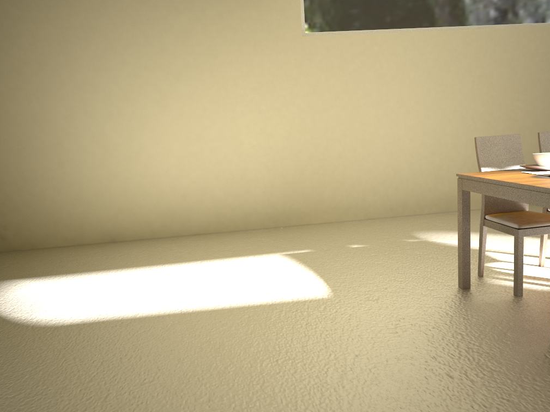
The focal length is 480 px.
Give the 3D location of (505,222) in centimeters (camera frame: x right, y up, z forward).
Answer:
(151, -11, 317)

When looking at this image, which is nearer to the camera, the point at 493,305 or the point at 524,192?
the point at 524,192

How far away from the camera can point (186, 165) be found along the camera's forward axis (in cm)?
558

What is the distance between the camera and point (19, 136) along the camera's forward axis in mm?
5296

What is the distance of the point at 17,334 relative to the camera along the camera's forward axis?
302cm

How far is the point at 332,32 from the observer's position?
5676mm

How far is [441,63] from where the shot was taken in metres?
5.80

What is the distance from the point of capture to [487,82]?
5.91 meters

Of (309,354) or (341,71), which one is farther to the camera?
(341,71)

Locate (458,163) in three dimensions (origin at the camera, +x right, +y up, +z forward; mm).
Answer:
(2275, 535, 6006)

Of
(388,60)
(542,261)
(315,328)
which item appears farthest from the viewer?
(388,60)

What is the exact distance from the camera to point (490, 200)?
11.2ft

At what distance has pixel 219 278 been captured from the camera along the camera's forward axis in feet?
12.8

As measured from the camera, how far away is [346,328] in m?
2.79

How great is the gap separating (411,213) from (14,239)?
4683 mm

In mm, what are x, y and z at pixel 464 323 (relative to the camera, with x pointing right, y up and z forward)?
(1078, -668, 2757)

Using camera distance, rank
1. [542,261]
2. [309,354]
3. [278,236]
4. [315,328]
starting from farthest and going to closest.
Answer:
[278,236] > [542,261] > [315,328] > [309,354]

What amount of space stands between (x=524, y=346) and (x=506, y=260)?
63.8 inches

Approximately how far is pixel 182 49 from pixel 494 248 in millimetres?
3819

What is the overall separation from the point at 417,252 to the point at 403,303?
129 cm

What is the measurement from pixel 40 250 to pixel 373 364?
438 centimetres

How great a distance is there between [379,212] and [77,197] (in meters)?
3.56

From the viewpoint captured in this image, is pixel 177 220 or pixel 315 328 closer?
pixel 315 328
